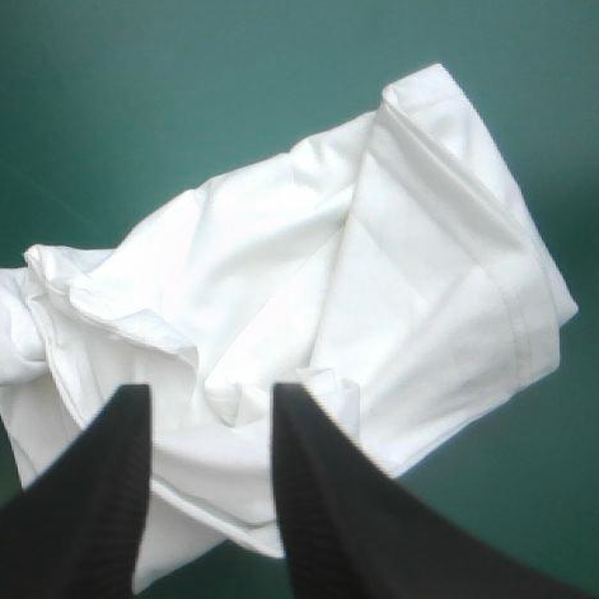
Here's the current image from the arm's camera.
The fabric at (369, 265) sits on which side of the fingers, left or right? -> right
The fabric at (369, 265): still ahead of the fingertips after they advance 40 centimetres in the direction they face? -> no
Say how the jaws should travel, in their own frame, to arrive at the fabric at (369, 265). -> 8.8 centimetres right, 5.1 centimetres down, 21.9 centimetres forward
